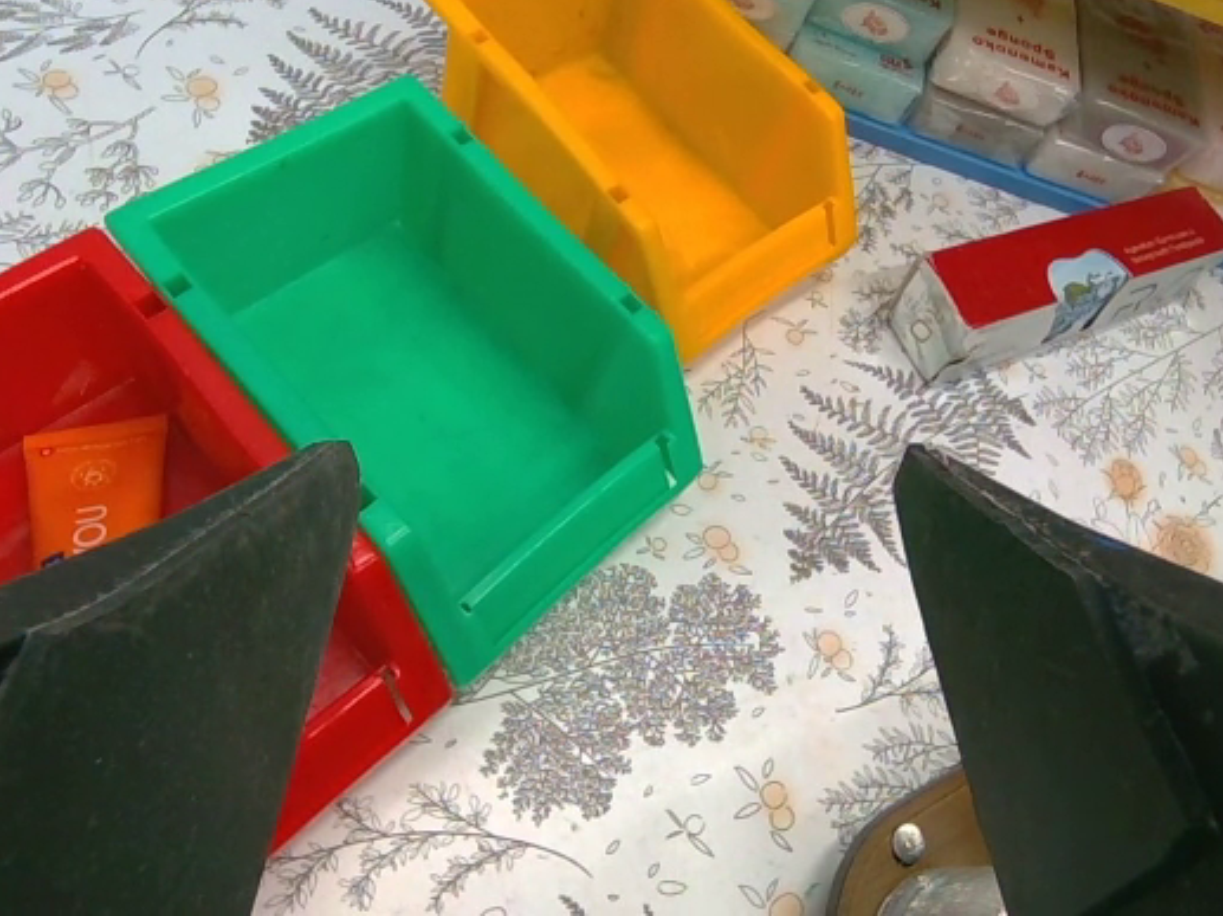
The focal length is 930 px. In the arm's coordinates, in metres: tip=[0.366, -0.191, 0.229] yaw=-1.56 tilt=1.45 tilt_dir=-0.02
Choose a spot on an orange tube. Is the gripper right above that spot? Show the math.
Orange tube: pixel (95, 476)
Spot straight below the gripper: (474, 718)
Error right in the picture ≈ -0.136 m
Error up in the picture ≈ 0.065 m
Picture right, in the arm's axes = (cos(yaw), sin(yaw)) = (cos(-1.56), sin(-1.56)) = (0.011, -1.000)
Picture up, in the arm's axes = (-sin(yaw), cos(yaw)) = (1.000, 0.011)
Move = error right × picture right + error up × picture up = -0.136 × (0.011, -1.000) + 0.065 × (1.000, 0.011) = (0.064, 0.137) m
Goal = tip + move = (0.366, -0.191) + (0.064, 0.137) = (0.430, -0.054) m
Distance to move = √(0.064² + 0.137²) = 0.151 m
Lined up (within 0.02 m)? 0.151 ≥ 0.02, so no
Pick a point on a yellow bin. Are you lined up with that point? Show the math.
Yellow bin: pixel (684, 147)
Spot straight below the gripper: (474, 718)
Error right in the picture ≈ 0.075 m
Error up in the picture ≈ 0.272 m
Picture right, in the arm's axes = (cos(yaw), sin(yaw)) = (cos(-1.56), sin(-1.56)) = (0.011, -1.000)
Picture up, in the arm's axes = (-sin(yaw), cos(yaw)) = (1.000, 0.011)
Move = error right × picture right + error up × picture up = 0.075 × (0.011, -1.000) + 0.272 × (1.000, 0.011) = (0.273, -0.072) m
Goal = tip + move = (0.366, -0.191) + (0.273, -0.072) = (0.639, -0.263) m
Distance to move = √(0.273² + (-0.072)²) = 0.282 m
Lined up (within 0.02 m)? 0.282 ≥ 0.02, so no
